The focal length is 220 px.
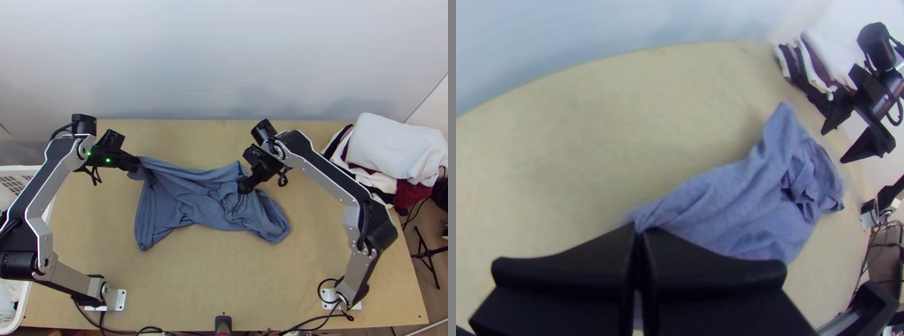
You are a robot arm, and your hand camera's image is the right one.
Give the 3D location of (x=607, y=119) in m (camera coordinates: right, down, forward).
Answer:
(-0.099, -0.068, 0.282)

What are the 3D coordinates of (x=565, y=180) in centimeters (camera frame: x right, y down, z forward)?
(-13.3, 1.5, 22.6)

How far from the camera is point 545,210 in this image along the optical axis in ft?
0.662

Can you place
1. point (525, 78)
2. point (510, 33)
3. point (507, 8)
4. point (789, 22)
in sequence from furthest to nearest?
point (789, 22), point (525, 78), point (510, 33), point (507, 8)

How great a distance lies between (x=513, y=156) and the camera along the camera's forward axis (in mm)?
210

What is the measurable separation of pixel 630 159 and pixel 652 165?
2.9 centimetres

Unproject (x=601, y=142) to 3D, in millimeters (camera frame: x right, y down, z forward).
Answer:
(-101, -34, 264)

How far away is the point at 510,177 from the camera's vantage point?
0.650 ft

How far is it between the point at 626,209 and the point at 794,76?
0.629m

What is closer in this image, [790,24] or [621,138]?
[621,138]

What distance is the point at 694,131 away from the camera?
1.082 ft

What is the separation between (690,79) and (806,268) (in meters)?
0.411

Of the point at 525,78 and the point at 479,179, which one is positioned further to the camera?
the point at 525,78

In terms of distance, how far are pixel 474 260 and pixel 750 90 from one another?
56.9 cm

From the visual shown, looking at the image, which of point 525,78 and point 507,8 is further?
point 525,78

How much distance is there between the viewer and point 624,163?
0.264 meters

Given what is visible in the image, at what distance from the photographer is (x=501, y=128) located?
8.48 inches

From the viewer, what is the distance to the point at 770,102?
464 mm

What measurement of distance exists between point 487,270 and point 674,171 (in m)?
0.269

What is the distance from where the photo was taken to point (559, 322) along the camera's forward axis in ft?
0.097

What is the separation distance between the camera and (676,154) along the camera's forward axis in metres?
0.299

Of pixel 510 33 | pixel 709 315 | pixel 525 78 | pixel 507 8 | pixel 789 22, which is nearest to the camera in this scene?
pixel 709 315

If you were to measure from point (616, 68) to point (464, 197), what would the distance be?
315mm
